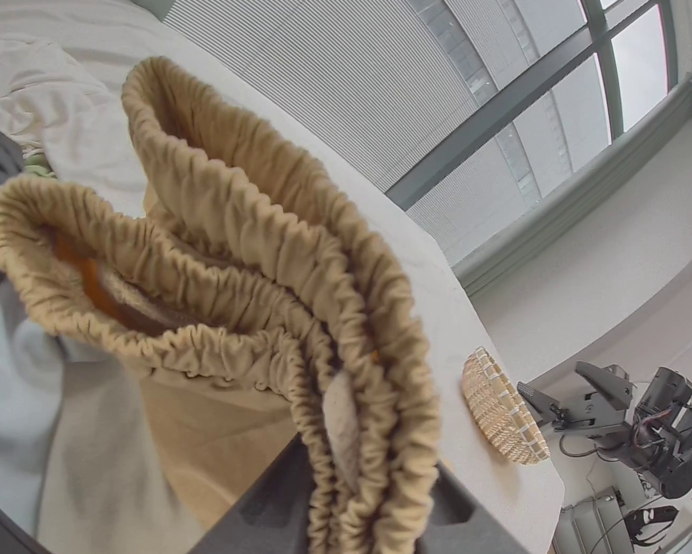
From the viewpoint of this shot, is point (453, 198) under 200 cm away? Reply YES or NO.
YES
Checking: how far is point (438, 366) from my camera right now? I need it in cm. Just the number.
49.9
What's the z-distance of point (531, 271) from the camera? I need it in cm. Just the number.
178.2
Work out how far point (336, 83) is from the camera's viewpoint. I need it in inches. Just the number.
40.2
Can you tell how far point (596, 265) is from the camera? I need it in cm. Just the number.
147.3
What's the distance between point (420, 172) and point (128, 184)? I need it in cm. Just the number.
139.4
